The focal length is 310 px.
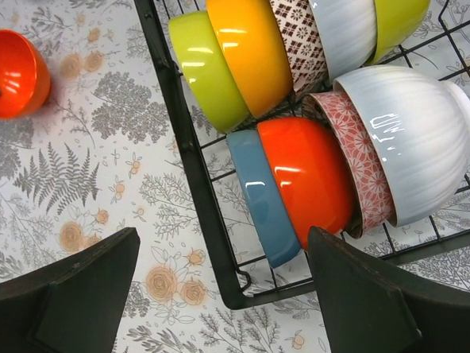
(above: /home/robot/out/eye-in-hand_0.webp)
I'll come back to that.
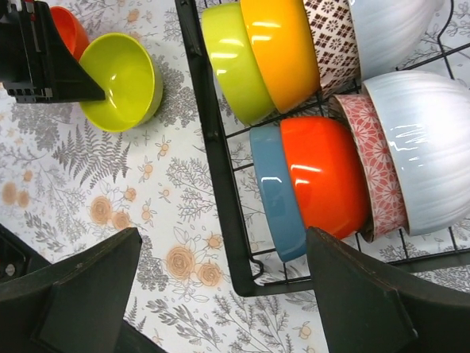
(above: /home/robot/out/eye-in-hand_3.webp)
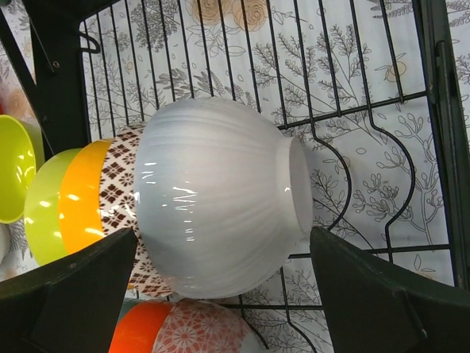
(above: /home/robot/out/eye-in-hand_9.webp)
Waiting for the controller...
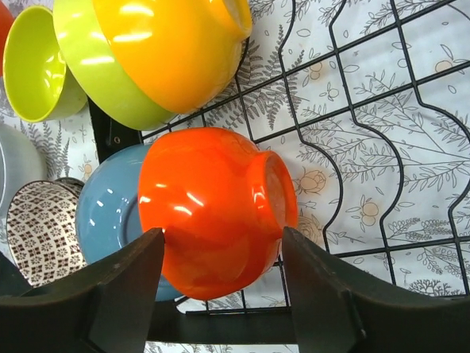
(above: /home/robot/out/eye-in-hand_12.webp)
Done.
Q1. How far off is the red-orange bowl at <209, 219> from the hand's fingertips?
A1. Around 0.5 inches.

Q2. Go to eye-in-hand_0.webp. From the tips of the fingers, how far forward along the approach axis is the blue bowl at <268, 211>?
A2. Around 1.7 inches.

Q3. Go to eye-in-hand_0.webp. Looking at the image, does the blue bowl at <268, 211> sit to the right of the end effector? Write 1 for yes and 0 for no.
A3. 1

